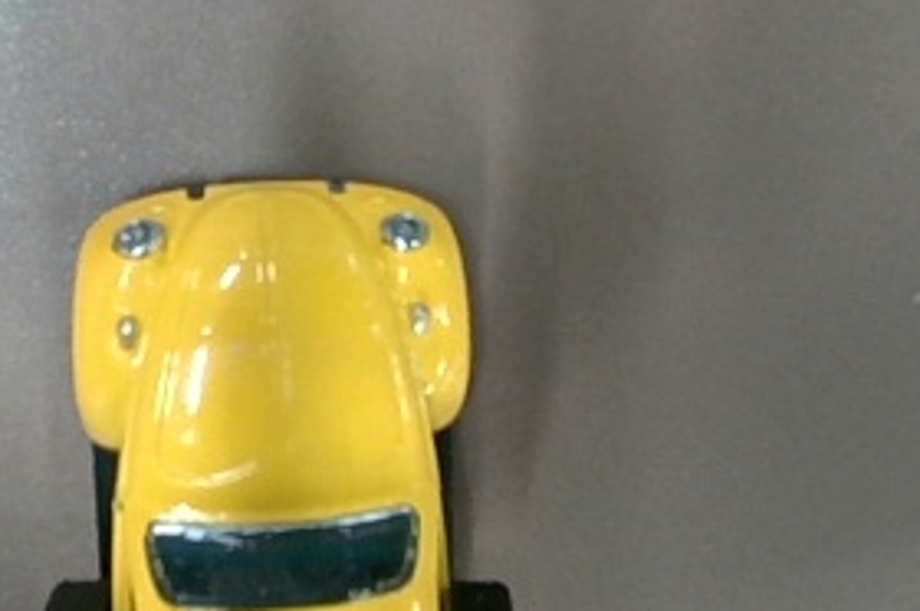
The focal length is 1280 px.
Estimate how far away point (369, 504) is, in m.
0.134
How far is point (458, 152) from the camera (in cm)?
16.2
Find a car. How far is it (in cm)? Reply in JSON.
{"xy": [271, 333], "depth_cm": 13.5}
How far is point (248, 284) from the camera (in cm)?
13.5
